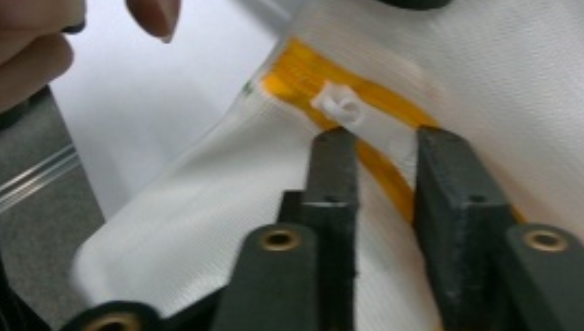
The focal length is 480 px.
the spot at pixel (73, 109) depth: 23.0cm.
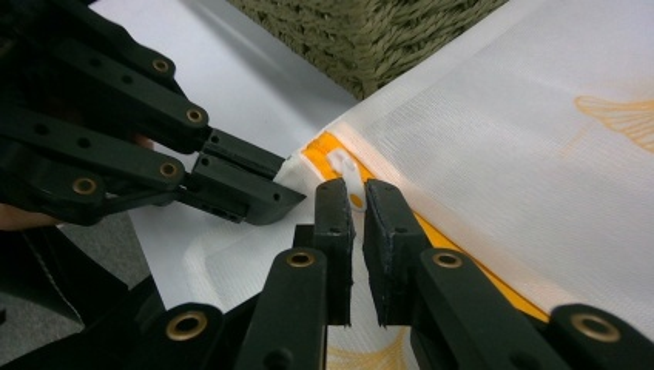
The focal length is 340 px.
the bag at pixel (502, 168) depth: 12.3cm.
